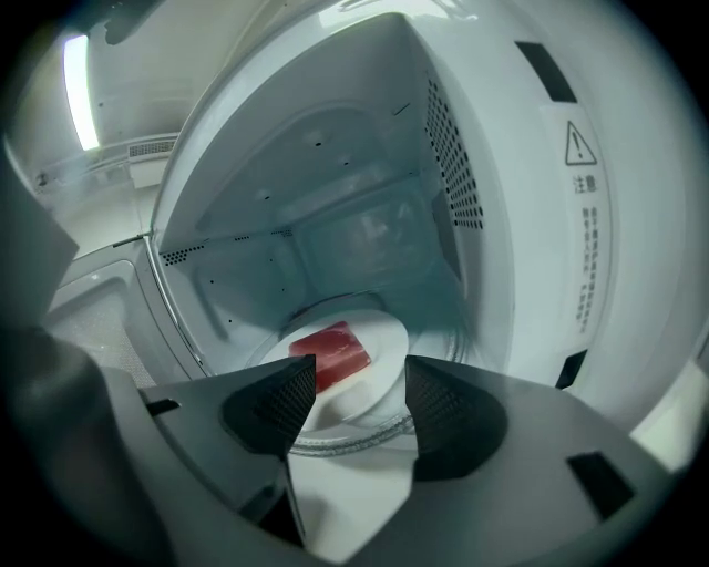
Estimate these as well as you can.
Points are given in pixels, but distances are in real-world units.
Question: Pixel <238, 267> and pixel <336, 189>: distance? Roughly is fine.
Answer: Approx. 20 centimeters.

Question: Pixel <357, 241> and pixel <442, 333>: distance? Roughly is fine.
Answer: Approx. 22 centimeters.

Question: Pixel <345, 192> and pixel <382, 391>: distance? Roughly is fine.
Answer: Approx. 27 centimeters.

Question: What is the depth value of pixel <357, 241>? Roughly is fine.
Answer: Approx. 31 centimeters.

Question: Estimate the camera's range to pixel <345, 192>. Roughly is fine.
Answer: Approx. 25 centimeters.

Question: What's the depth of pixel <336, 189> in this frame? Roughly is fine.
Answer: Approx. 24 centimeters.

